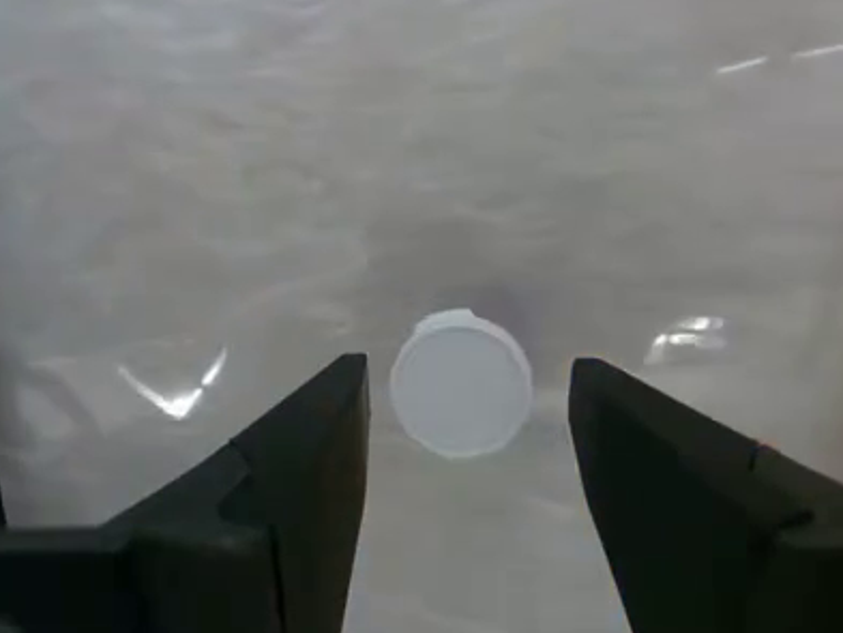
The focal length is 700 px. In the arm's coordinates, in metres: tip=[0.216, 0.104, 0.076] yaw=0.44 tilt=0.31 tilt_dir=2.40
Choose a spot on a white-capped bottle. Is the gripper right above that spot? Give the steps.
White-capped bottle: at (457, 383)
Going straight down, the gripper lands at: (478, 352)
Gap right in the picture ≈ -0.004 m
Gap up in the picture ≈ -0.007 m
Picture right, in the arm's axes = (cos(yaw), sin(yaw)) = (cos(0.44), sin(0.44)) = (0.905, 0.426)
Picture up, in the arm's axes = (-sin(yaw), cos(yaw)) = (-0.426, 0.905)
Move = gap right · picture right + gap up · picture up = -0.004 · (0.905, 0.426) + (-0.007) · (-0.426, 0.905) = (-0.001, -0.008) m
Goal = tip + move = (0.216, 0.104) + (-0.001, -0.008) = (0.215, 0.096) m
Distance to move = √((-0.001)² + (-0.008)²) = 0.008 m
Lined up (within 0.02 m)? 0.008 < 0.02, so yes
